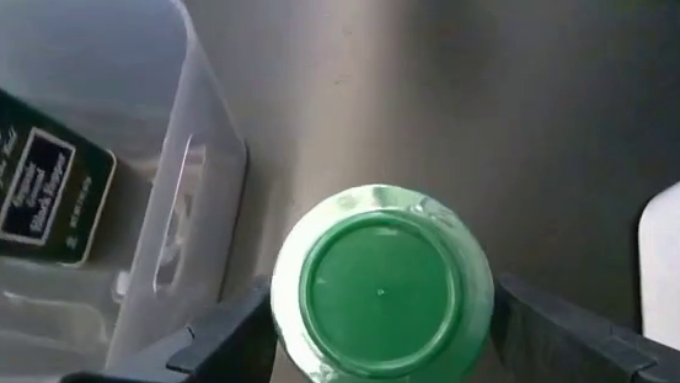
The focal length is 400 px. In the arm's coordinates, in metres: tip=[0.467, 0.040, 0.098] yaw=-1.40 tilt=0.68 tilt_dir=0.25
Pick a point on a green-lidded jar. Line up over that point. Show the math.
Green-lidded jar: pixel (378, 290)
Spot straight below the gripper: (382, 295)
Offset right in the picture ≈ -0.001 m
Offset up in the picture ≈ -0.003 m
Picture right, in the arm's axes = (cos(yaw), sin(yaw)) = (cos(-1.40), sin(-1.40)) = (0.170, -0.985)
Picture up, in the arm's axes = (-sin(yaw), cos(yaw)) = (0.985, 0.170)
Move = offset right × picture right + offset up × picture up = -0.001 × (0.170, -0.985) + (-0.003) × (0.985, 0.170) = (-0.003, 0.000) m
Target = tip + move = (0.467, 0.040) + (-0.003, 0.000) = (0.464, 0.040) m
Length of the move = √((-0.003)² + 0.000²) = 0.003 m
Lined up to begin with (within 0.02 m)? 0.003 < 0.02, so yes
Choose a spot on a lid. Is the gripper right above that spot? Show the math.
Lid: pixel (283, 323)
Spot straight below the gripper: (382, 295)
Offset right in the picture ≈ -0.022 m
Offset up in the picture ≈ -0.009 m
Picture right, in the arm's axes = (cos(yaw), sin(yaw)) = (cos(-1.40), sin(-1.40)) = (0.170, -0.985)
Picture up, in the arm's axes = (-sin(yaw), cos(yaw)) = (0.985, 0.170)
Move = offset right × picture right + offset up × picture up = -0.022 × (0.170, -0.985) + (-0.009) × (0.985, 0.170) = (-0.013, 0.020) m
Target = tip + move = (0.467, 0.040) + (-0.013, 0.020) = (0.454, 0.060) m
Length of the move = √((-0.013)² + 0.020²) = 0.024 m
Lined up (within 0.02 m)? 0.024 ≥ 0.02, so no
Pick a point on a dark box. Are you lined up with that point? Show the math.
Dark box: pixel (22, 185)
Spot straight below the gripper: (382, 295)
Offset right in the picture ≈ -0.134 m
Offset up in the picture ≈ 0.045 m
Picture right, in the arm's axes = (cos(yaw), sin(yaw)) = (cos(-1.40), sin(-1.40)) = (0.170, -0.985)
Picture up, in the arm's axes = (-sin(yaw), cos(yaw)) = (0.985, 0.170)
Move = offset right × picture right + offset up × picture up = -0.134 × (0.170, -0.985) + 0.045 × (0.985, 0.170) = (0.022, 0.140) m
Target = tip + move = (0.467, 0.040) + (0.022, 0.140) = (0.489, 0.180) m
Length of the move = √(0.022² + 0.140²) = 0.142 m
Lined up (within 0.02 m)? 0.142 ≥ 0.02, so no
